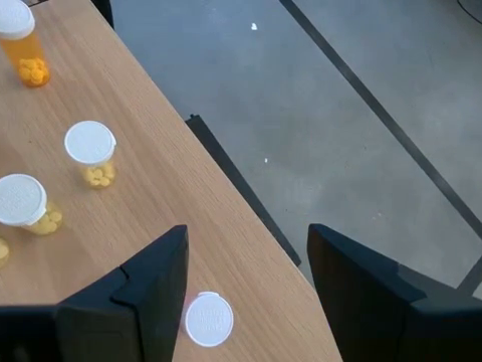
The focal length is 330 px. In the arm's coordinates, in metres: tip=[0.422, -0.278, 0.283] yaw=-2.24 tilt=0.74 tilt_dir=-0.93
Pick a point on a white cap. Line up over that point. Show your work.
White cap: pixel (208, 319)
Going straight down, the gripper lands at: (193, 271)
Error right in the picture ≈ 0.000 m
Error up in the picture ≈ -0.029 m
Picture right, in the arm's axes = (cos(yaw), sin(yaw)) = (cos(-2.24), sin(-2.24)) = (-0.620, -0.784)
Picture up, in the arm's axes = (-sin(yaw), cos(yaw)) = (0.784, -0.620)
Move = error right × picture right + error up × picture up = 0.000 × (-0.620, -0.784) + (-0.029) × (0.784, -0.620) = (-0.023, 0.018) m
New position = tip + move = (0.422, -0.278) + (-0.023, 0.018) = (0.399, -0.260) m
Distance to move = √((-0.023)² + 0.018²) = 0.029 m
Lined up before moving (within 0.02 m)? 0.029 ≥ 0.02, so no
